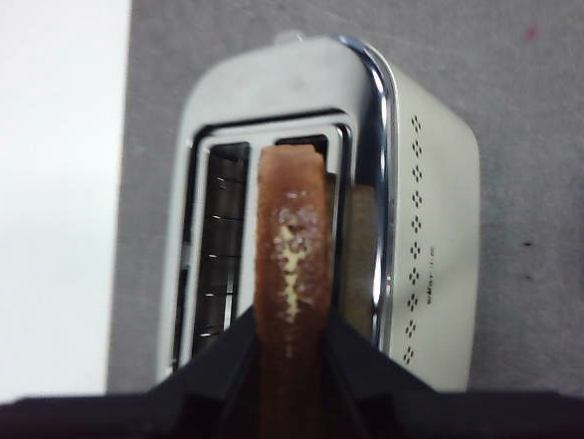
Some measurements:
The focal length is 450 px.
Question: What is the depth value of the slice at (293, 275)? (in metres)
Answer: Maybe 0.10 m.

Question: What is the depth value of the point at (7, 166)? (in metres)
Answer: Maybe 0.54 m.

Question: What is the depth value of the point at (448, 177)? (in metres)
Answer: Maybe 0.28 m.

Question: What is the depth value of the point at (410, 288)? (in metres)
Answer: Maybe 0.24 m.

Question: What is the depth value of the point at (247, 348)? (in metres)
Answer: Maybe 0.10 m.

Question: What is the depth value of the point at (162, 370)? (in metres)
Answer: Maybe 0.30 m.

